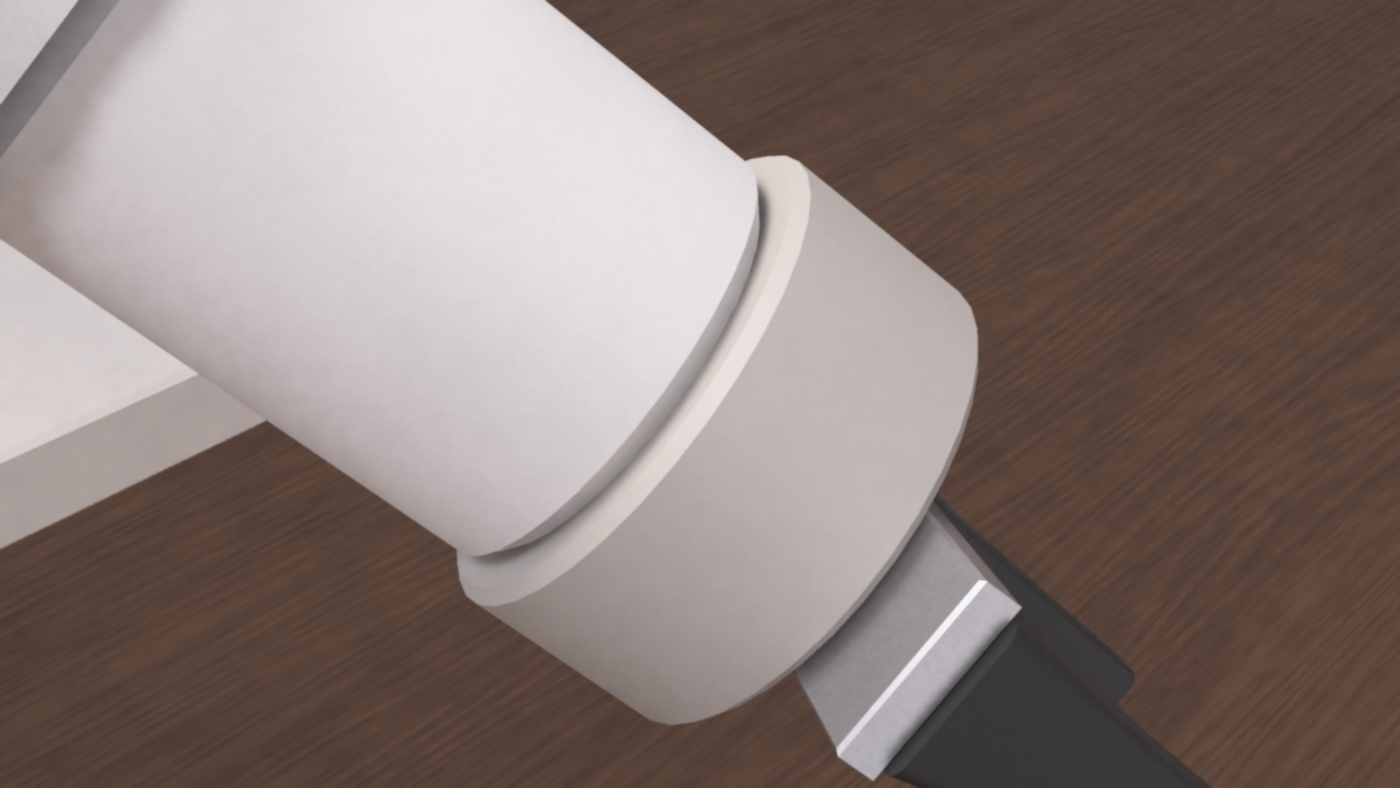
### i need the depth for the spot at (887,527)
9.0 inches

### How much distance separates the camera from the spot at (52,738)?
63.1 inches

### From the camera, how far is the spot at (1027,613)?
11.9 inches

